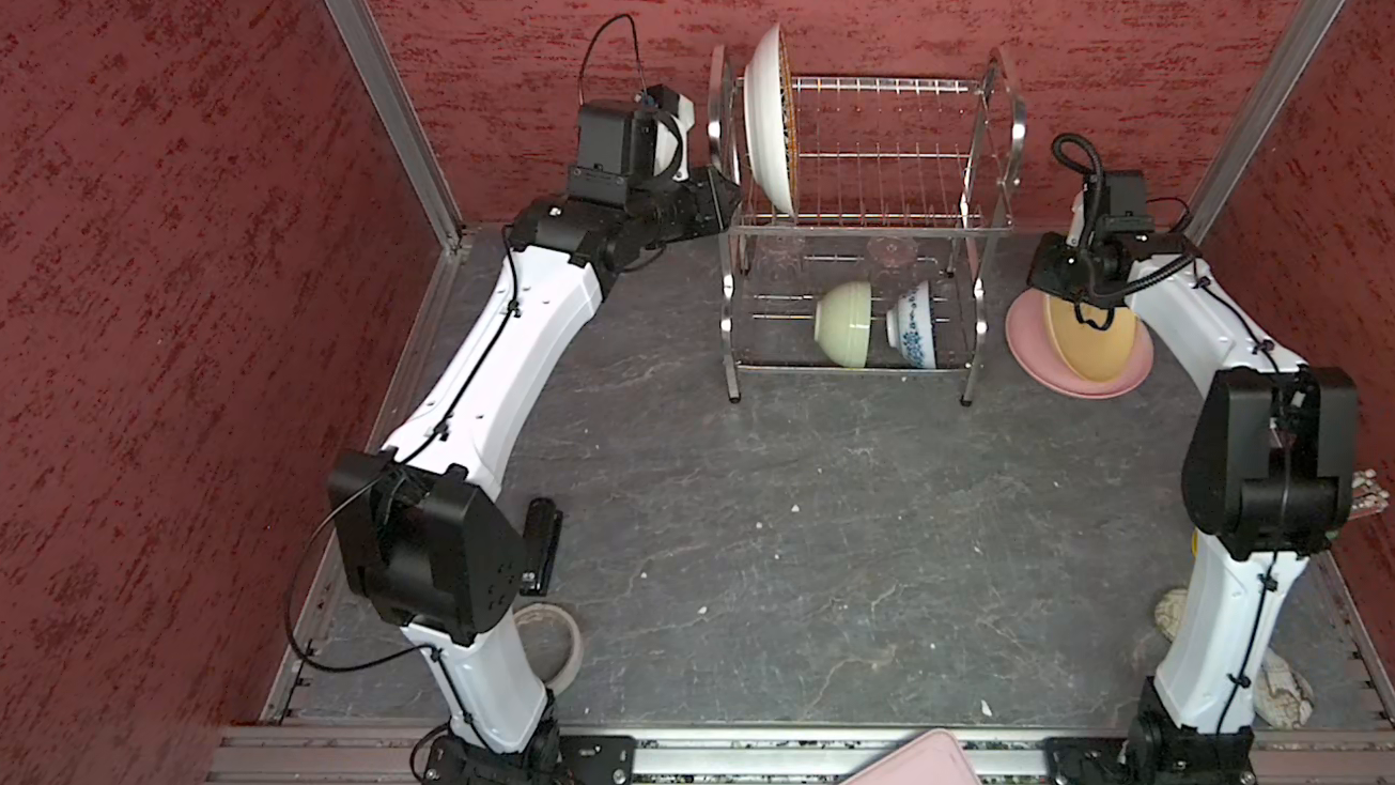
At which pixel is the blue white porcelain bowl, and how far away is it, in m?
(910, 327), 0.946 m
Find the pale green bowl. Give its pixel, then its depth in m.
(841, 321), 0.948 m
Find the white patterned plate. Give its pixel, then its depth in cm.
(764, 91), 74.9 cm
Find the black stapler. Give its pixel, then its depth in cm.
(544, 519), 90.5 cm
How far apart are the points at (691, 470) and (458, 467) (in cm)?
52.2
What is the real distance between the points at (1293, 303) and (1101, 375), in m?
0.274
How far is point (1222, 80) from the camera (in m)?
1.061
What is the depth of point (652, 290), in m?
1.157
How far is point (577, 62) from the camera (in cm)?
102.7
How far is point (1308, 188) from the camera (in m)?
1.002
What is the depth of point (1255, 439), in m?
0.544
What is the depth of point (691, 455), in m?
0.985
